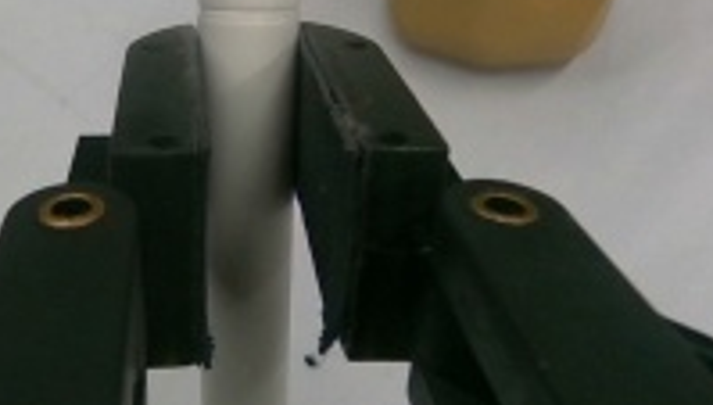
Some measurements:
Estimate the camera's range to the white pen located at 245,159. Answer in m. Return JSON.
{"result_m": 0.097}
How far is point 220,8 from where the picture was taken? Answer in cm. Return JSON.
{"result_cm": 9.1}
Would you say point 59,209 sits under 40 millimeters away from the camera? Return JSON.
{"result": false}
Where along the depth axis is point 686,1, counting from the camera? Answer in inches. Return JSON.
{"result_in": 10.0}
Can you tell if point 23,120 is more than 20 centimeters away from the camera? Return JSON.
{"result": true}
